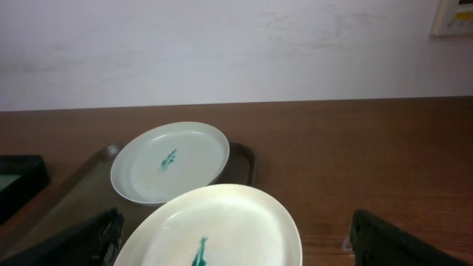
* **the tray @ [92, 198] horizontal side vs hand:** left
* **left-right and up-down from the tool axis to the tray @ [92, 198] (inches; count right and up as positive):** (-8.5, -6.7)
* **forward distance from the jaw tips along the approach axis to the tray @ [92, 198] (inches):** 8.3
